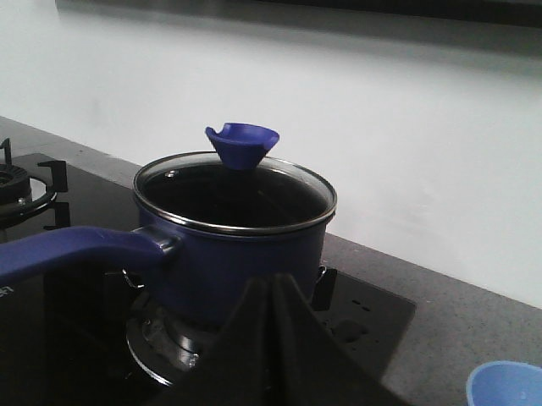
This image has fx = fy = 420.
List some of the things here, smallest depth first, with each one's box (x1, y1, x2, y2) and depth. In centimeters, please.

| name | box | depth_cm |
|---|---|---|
| light blue bowl | [466, 361, 542, 406] | 25.9 |
| blue pot | [0, 124, 336, 326] | 28.4 |
| black gas stove | [0, 153, 415, 406] | 38.2 |

